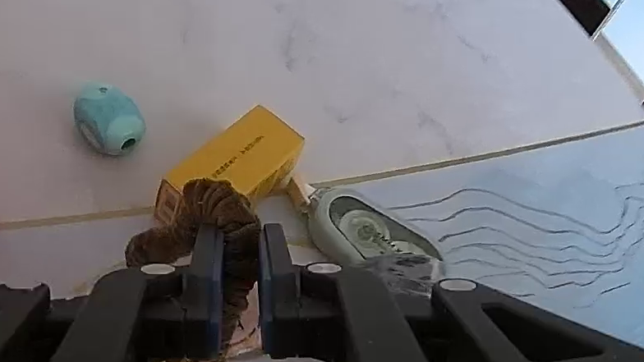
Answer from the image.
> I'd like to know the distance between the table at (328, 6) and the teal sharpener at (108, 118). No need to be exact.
8 in
